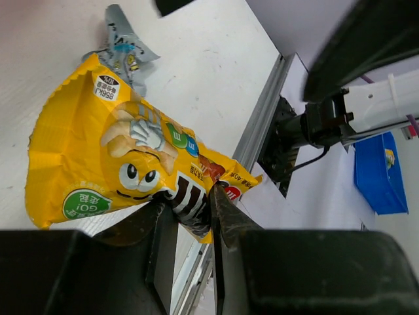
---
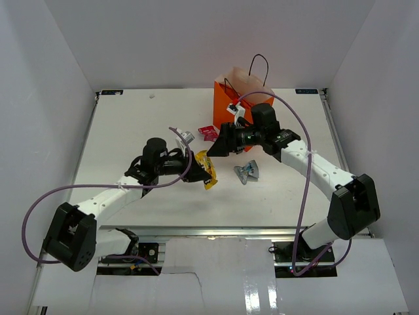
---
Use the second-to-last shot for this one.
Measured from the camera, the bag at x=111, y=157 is 9 centimetres away.
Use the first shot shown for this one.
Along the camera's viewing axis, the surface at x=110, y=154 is 9 centimetres out.
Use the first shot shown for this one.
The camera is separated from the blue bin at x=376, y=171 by 77 centimetres.
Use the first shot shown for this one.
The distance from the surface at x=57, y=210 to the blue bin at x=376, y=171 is 88 centimetres.
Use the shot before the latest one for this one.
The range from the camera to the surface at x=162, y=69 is 37 centimetres.
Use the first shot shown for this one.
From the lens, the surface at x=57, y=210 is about 9 centimetres away.
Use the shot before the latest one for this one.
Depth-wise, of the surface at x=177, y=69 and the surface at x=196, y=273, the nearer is the surface at x=196, y=273.
